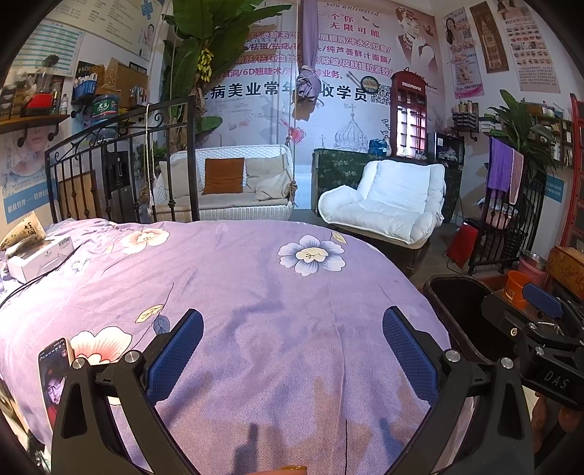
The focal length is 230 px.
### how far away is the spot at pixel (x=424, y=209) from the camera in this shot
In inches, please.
60.9

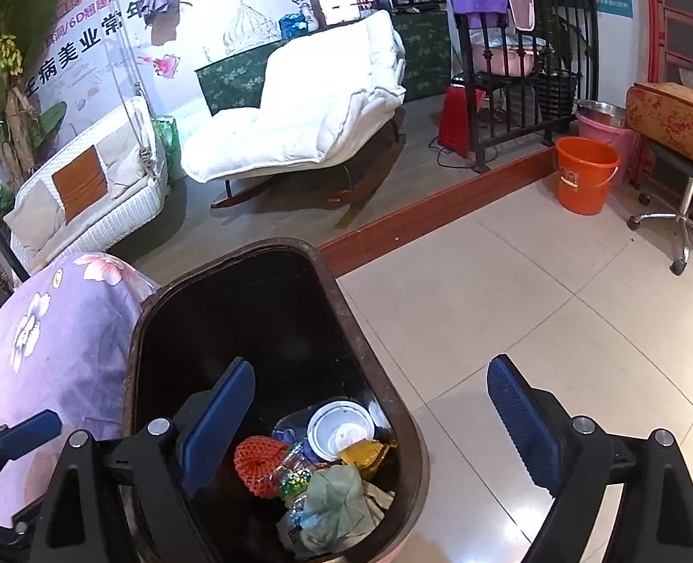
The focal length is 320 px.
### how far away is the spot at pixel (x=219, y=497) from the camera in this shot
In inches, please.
10.3

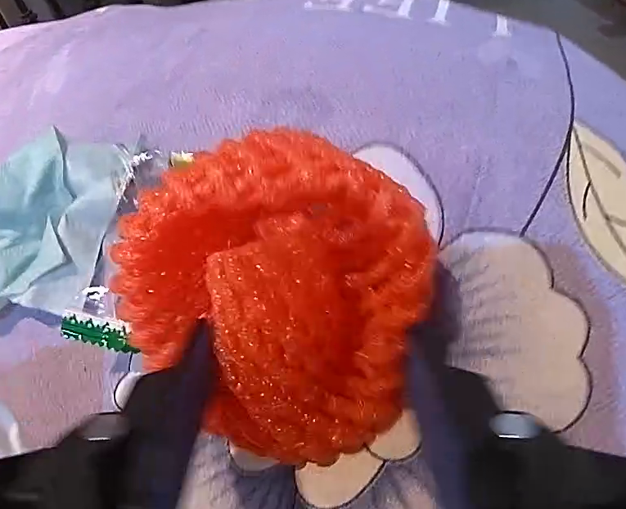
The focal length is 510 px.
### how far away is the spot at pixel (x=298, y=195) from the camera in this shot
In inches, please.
3.9

